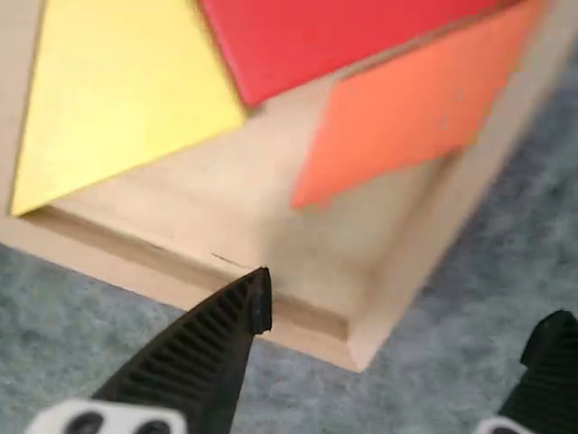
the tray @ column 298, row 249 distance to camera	12.3cm
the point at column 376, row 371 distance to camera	14.1cm
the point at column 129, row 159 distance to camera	10.6cm
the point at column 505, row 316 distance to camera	13.2cm
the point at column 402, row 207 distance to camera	11.8cm
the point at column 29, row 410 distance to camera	14.8cm
